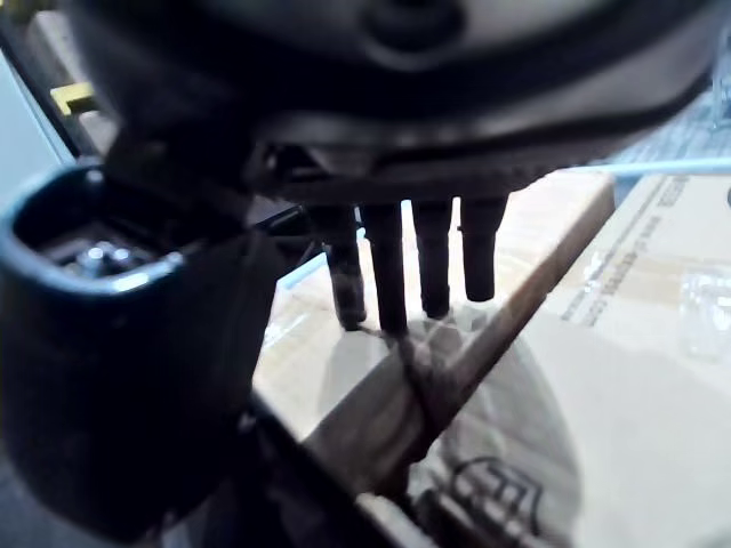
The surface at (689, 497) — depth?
9.0 centimetres
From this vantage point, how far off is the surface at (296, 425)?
11.8 centimetres
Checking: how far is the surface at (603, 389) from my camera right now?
12.2 centimetres
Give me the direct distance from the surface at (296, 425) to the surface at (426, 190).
9.2 centimetres
